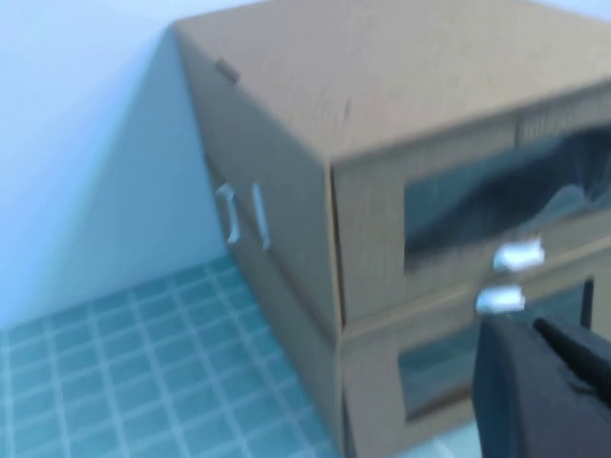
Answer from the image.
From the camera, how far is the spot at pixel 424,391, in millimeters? The spot at pixel 424,391 sits about 456 mm away.
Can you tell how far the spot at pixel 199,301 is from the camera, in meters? 0.673 m.
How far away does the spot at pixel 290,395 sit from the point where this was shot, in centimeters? Its depth is about 54.4 cm.
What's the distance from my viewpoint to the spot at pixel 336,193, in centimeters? I'd say 32.7 cm.
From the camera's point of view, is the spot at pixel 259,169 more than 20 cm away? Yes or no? yes
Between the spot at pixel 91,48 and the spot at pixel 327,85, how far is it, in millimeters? My estimate is 284 mm.
